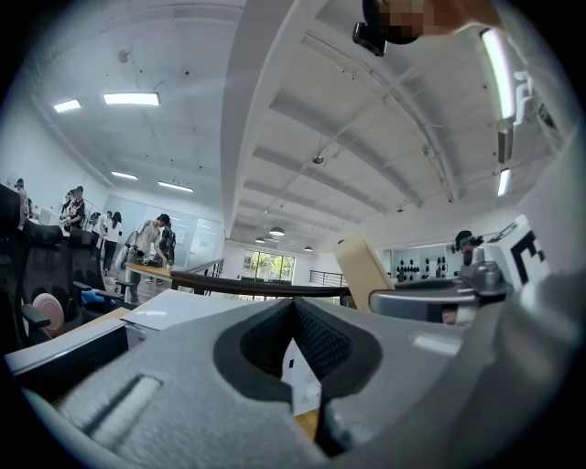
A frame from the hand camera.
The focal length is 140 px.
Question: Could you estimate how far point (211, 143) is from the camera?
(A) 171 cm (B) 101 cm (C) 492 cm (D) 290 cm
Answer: D

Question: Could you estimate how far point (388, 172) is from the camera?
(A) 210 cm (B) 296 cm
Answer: B

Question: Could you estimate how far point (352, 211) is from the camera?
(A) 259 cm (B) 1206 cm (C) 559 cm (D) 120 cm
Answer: C

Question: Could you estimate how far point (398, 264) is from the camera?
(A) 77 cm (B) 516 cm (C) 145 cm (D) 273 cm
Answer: B

